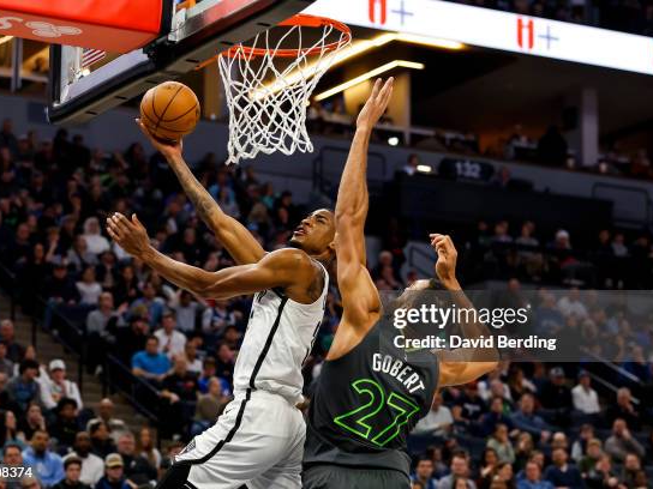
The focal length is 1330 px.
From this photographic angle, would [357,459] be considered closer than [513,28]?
Yes

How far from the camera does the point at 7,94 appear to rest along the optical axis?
19189 millimetres

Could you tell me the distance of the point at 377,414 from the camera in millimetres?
5858

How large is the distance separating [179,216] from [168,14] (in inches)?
444

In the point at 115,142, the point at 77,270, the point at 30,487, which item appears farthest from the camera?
the point at 115,142

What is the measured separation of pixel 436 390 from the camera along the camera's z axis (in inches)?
240

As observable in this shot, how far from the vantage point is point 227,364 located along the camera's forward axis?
14.3 m

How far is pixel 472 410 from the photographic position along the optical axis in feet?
50.9

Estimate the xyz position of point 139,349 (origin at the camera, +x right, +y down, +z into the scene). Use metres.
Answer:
(-1.98, 1.11, 14.04)

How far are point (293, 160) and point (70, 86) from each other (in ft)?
47.5

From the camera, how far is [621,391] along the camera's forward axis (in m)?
16.8

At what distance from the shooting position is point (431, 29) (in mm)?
12761

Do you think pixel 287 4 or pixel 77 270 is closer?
pixel 287 4

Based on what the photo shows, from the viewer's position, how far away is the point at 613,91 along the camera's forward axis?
993 inches

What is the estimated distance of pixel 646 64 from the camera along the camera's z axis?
13.8 metres

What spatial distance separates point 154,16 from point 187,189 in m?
0.82

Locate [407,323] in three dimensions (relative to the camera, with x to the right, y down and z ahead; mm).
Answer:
(402, 390, 6579)

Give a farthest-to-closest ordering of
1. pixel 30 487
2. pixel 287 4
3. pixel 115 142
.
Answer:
pixel 115 142 → pixel 30 487 → pixel 287 4

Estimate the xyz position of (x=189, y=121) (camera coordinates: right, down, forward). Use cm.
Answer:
(-65, -59, 630)

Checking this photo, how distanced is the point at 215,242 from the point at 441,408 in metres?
3.82

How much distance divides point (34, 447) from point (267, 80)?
4.44 metres

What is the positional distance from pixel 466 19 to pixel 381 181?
8.15 m

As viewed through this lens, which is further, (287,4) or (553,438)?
(553,438)
